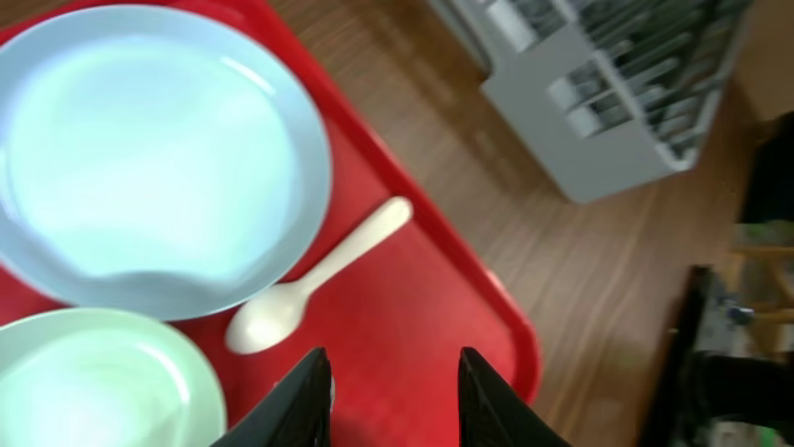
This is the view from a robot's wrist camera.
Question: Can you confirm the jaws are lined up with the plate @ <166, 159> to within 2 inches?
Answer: No

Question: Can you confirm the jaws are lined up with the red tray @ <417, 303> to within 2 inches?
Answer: No

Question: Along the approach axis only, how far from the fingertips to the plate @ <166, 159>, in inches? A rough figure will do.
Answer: 7

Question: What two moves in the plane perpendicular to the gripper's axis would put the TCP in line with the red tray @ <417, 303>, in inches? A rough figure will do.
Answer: right 1, down 5

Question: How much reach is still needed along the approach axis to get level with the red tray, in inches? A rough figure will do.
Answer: 7

